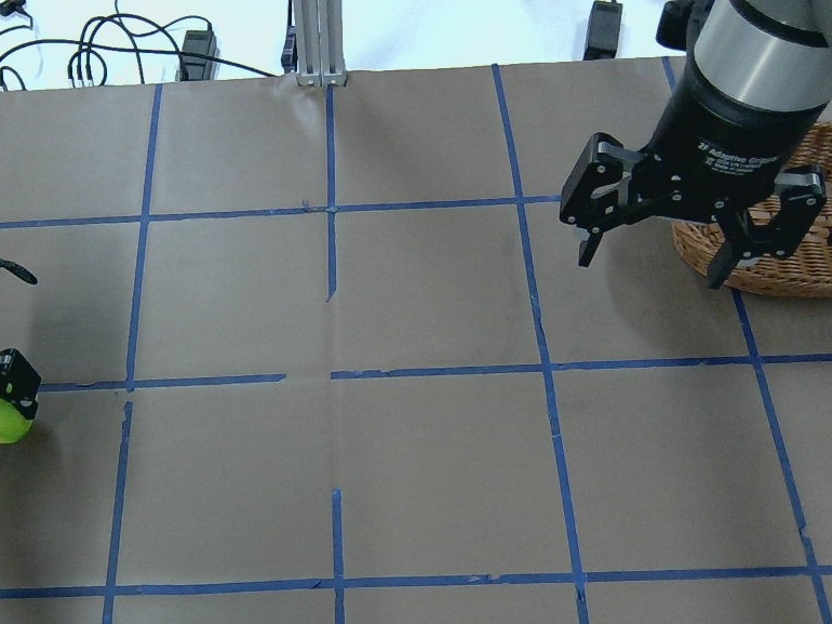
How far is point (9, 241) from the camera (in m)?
0.989
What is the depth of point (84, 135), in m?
1.052
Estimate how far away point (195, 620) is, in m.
0.776
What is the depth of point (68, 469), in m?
0.857
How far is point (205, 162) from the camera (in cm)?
102.9
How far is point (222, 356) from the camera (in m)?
0.901
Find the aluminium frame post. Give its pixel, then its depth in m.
(319, 23), 0.971 m
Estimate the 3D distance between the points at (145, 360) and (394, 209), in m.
0.374
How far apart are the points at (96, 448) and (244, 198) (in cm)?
37.8
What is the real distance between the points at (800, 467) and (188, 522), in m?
0.662
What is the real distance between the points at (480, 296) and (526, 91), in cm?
33.8
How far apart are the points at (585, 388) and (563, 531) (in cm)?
17.0
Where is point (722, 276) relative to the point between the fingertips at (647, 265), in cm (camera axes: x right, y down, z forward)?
4.1, 1.2, -2.5
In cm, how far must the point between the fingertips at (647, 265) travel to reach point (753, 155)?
14.9
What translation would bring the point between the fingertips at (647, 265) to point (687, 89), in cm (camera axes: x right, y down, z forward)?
-3.9, -7.4, -14.0
